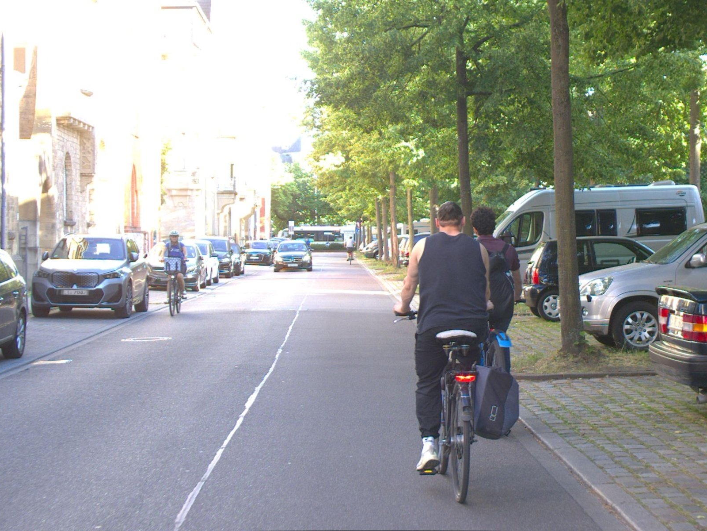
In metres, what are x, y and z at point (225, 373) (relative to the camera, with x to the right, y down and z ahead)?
(-1.48, 1.24, 17.47)

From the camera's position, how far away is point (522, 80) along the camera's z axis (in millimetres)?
28176

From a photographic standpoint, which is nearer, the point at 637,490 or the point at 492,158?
the point at 637,490

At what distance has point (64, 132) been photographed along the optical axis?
138ft

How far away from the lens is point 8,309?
18346 mm

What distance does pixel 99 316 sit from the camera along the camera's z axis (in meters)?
29.1

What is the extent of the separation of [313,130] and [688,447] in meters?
55.5

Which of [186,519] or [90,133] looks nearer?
[186,519]

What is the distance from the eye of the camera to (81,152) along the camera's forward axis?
148ft

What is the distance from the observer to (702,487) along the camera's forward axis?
30.4 feet

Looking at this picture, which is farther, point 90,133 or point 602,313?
point 90,133

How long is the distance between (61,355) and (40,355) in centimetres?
35

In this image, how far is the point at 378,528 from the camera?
806 centimetres

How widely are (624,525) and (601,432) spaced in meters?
3.66

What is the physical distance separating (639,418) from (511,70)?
16.6m

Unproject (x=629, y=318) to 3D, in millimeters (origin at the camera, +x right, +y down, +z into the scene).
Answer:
(3448, 657, 18852)

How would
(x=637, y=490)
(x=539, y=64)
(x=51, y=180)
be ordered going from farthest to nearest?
(x=51, y=180) → (x=539, y=64) → (x=637, y=490)

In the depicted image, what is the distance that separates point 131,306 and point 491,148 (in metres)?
7.47

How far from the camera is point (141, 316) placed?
29168 millimetres

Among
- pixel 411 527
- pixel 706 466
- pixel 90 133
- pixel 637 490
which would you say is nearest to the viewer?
pixel 411 527

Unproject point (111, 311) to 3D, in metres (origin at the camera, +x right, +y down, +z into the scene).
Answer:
(-4.89, 0.93, 30.64)

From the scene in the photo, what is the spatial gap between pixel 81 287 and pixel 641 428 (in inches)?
706

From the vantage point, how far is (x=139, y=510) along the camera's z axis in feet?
27.8
